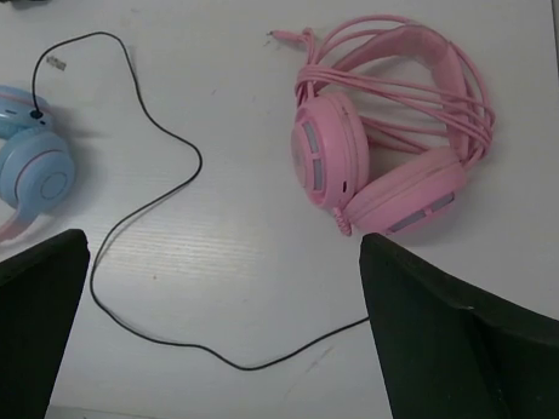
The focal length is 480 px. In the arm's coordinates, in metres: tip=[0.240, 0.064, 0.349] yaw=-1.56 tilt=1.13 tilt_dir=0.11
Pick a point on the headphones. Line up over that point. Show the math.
Headphones: pixel (33, 168)
Spot straight below the gripper: (304, 281)
Error right in the picture ~ -0.260 m
Error up in the picture ~ 0.107 m
Picture right, in the arm's axes = (cos(yaw), sin(yaw)) = (cos(-1.56), sin(-1.56)) = (0.011, -1.000)
Picture up, in the arm's axes = (-sin(yaw), cos(yaw)) = (1.000, 0.011)
Move = error right * picture right + error up * picture up = -0.260 * (0.011, -1.000) + 0.107 * (1.000, 0.011) = (0.104, 0.261) m
Goal = tip + move = (0.240, 0.064) + (0.104, 0.261) = (0.344, 0.325) m
Distance to move = sqrt(0.104**2 + 0.261**2) = 0.281 m
Already lined up (within 0.02 m)? 0.281 >= 0.02, so no
